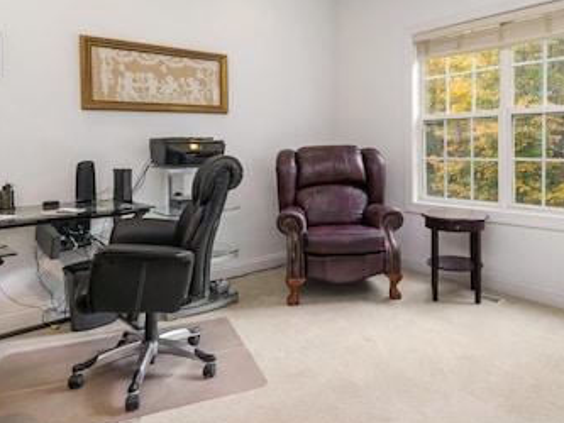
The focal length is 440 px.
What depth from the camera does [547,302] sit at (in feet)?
9.91

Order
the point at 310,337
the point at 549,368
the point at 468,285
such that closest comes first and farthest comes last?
the point at 549,368 → the point at 310,337 → the point at 468,285

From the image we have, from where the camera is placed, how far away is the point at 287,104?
4199 mm

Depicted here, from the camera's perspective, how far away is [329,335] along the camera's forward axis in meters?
2.76

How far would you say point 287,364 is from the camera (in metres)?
2.45

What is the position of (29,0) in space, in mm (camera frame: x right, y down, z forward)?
(-1590, -1367, 2914)

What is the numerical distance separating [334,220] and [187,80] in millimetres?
1664

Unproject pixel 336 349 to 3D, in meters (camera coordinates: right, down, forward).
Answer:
(0.33, 0.76, 2.59)

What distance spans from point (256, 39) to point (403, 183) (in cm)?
187

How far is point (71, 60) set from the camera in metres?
3.11

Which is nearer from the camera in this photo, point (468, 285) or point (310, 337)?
point (310, 337)

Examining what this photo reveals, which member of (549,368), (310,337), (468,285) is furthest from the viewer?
(468,285)

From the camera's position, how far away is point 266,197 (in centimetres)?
420

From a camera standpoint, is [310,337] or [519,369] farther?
[310,337]

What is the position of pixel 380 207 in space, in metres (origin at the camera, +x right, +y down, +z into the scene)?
(0.82, -0.05, 3.55)

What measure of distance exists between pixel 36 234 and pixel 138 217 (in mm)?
703

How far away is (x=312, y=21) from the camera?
4.25 meters

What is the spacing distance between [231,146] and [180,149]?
2.58 ft

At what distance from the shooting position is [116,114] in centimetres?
334

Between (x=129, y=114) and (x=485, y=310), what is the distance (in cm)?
291

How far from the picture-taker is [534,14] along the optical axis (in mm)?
2821

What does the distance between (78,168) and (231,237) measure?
4.56ft

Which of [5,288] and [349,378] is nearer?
[349,378]
